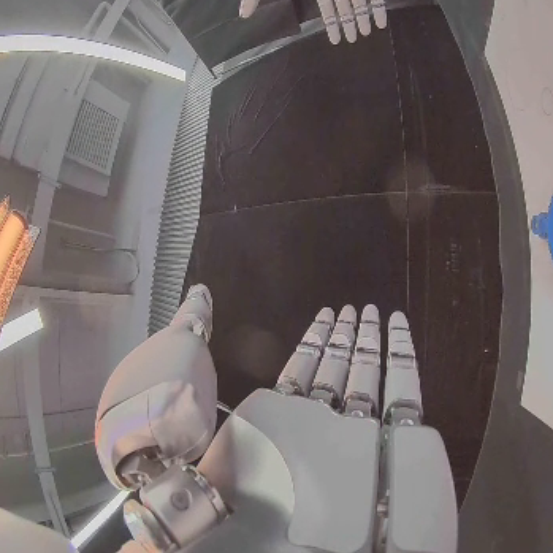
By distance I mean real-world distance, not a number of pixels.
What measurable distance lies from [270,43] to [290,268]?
3.357 ft

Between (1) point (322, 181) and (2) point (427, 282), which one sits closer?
(2) point (427, 282)

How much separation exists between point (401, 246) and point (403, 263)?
0.153ft

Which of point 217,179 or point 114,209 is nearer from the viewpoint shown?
point 217,179

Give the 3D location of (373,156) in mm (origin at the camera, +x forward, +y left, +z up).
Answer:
(683, -348, 342)

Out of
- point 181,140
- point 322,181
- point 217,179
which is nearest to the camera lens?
point 322,181

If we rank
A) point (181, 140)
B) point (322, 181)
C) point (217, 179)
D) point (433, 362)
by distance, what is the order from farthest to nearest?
point (181, 140), point (217, 179), point (322, 181), point (433, 362)

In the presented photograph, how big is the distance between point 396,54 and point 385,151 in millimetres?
393

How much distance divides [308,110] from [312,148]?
15.6 cm

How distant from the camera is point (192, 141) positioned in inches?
44.51

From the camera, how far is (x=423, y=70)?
0.58m

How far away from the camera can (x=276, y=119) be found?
86.5cm

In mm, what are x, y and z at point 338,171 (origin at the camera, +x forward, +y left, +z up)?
(737, -228, 305)

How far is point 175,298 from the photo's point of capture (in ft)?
3.52

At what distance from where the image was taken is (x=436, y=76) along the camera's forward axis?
0.56 m

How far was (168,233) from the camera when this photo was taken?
114.7cm

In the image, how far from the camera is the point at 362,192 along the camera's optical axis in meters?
0.70

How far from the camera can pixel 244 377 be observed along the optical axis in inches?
32.95

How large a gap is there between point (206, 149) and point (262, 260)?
63.2 cm

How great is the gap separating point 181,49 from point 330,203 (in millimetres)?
2074

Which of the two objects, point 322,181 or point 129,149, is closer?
point 322,181

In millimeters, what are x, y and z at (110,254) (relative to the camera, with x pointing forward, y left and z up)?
(1318, 1238, 126)

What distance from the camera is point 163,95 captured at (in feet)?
4.60
